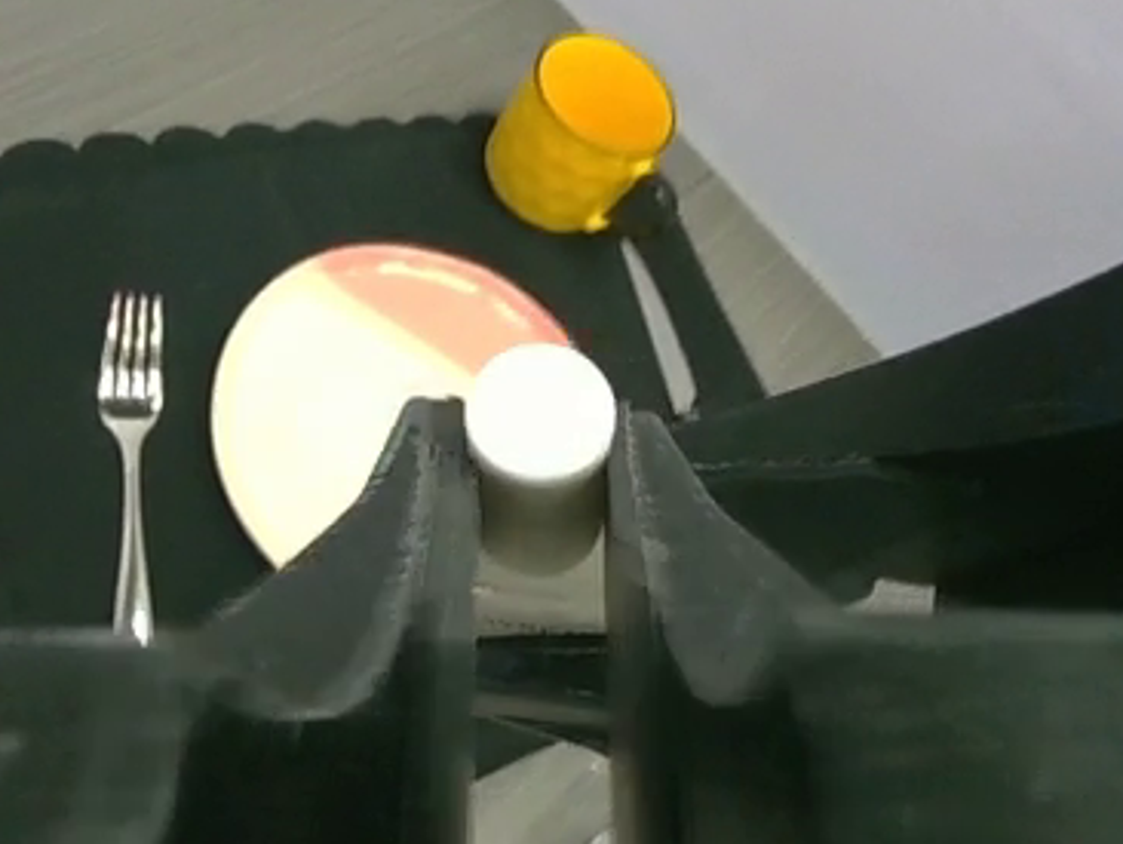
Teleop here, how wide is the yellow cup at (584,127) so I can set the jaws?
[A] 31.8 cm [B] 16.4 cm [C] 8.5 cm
C
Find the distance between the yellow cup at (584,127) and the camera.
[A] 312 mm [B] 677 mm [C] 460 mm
B
